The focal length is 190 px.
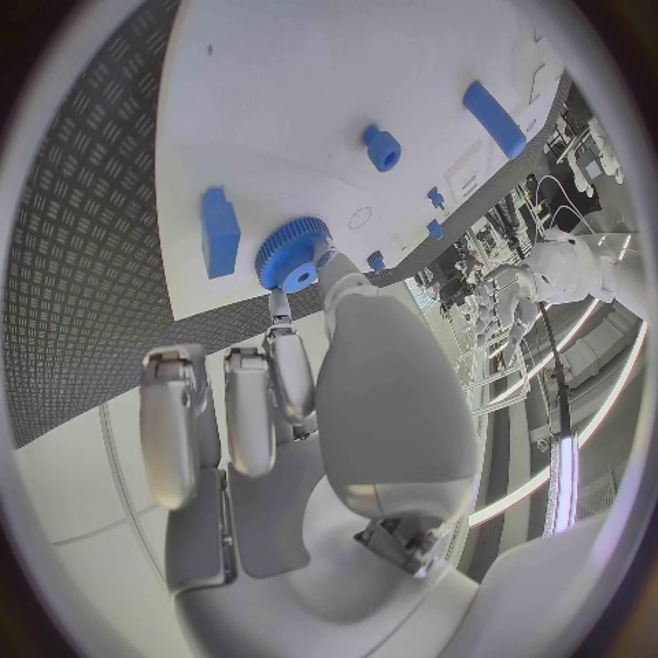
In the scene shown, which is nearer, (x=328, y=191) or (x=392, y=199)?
(x=328, y=191)

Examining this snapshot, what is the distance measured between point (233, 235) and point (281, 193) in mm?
43

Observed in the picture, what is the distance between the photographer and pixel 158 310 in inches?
4.34

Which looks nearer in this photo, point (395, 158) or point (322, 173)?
point (395, 158)

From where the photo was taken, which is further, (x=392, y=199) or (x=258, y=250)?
(x=392, y=199)

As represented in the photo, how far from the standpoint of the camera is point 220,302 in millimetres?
148

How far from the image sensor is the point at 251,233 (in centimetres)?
10.5

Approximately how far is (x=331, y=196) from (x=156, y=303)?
0.140 meters

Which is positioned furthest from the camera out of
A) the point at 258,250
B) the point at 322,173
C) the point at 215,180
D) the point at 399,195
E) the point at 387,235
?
the point at 387,235

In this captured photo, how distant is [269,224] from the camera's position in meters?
0.107

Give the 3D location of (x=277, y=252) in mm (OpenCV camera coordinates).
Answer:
(-30, -40, 116)

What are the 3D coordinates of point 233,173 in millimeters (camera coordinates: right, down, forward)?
(-40, -56, 66)

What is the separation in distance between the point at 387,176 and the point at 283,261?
0.095m

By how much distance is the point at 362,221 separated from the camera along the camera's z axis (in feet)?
0.527

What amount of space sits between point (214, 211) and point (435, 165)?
0.601 feet

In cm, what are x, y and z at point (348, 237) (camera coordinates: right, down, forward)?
(2.6, -7.3, 17.6)

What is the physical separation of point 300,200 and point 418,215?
0.625 ft

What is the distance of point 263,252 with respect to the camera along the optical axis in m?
0.119

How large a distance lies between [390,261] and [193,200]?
32.7 centimetres

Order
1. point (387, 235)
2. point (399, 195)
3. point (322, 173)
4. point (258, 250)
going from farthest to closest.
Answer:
point (387, 235), point (399, 195), point (258, 250), point (322, 173)

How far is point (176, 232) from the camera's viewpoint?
0.071 m

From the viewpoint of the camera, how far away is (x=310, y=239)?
0.121 m

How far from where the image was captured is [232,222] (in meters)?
0.065
